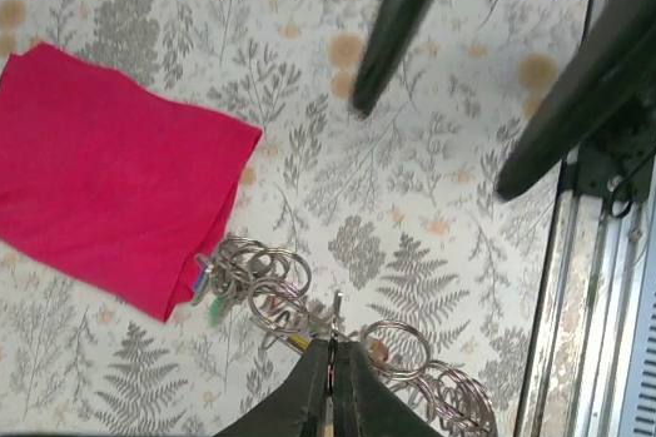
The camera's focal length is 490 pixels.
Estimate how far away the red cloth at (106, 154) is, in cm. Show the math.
Real size ≈ 21.4 cm
Opposite edges: (53, 266), (139, 88)
Apparent size = √((139 − 53)² + (266 − 88)²) = 198 px
Depth = focal length × real size / apparent size = 490 × 21.4 / 198 = 53.0 cm
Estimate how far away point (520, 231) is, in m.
0.488
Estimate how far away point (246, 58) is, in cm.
53.6
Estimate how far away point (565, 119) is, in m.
0.087
